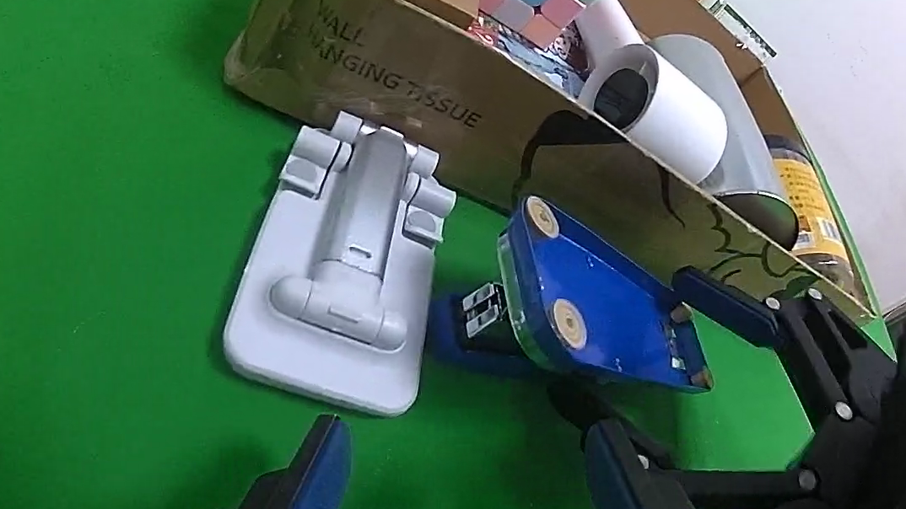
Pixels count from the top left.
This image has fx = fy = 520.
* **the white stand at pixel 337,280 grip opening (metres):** 0.064
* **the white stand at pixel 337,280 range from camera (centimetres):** 15.4
